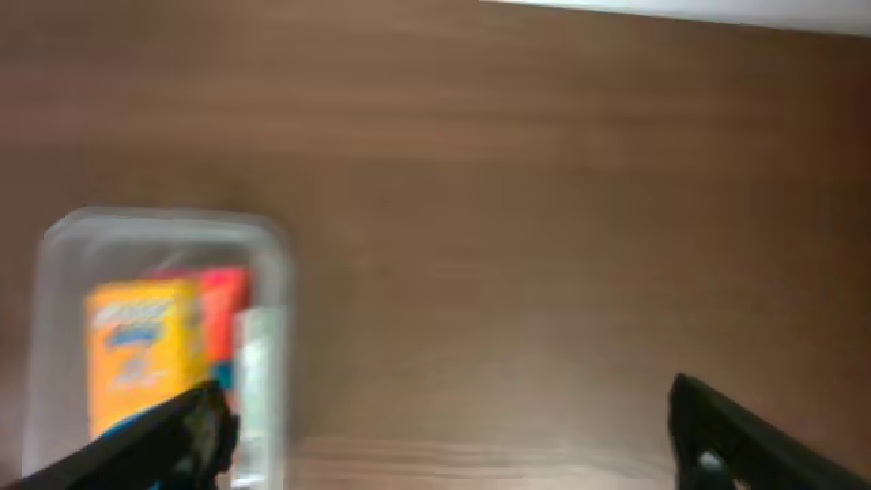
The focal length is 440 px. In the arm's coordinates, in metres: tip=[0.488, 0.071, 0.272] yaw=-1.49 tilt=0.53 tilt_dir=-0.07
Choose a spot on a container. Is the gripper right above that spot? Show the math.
Container: pixel (56, 272)
Going straight down, the gripper lands at: (402, 316)
Offset right in the image ≈ -0.218 m
Offset up in the image ≈ 0.032 m
Image right, in the arm's axes = (cos(yaw), sin(yaw)) = (cos(-1.49), sin(-1.49)) = (0.081, -0.997)
Image up, in the arm's axes = (-sin(yaw), cos(yaw)) = (0.997, 0.081)
Move = offset right × image right + offset up × image up = -0.218 × (0.081, -0.997) + 0.032 × (0.997, 0.081) = (0.014, 0.220) m
Target = tip + move = (0.488, 0.071) + (0.014, 0.220) = (0.502, 0.291) m
Distance to move = √(0.014² + 0.220²) = 0.220 m
Lined up (within 0.02 m)? 0.220 ≥ 0.02, so no
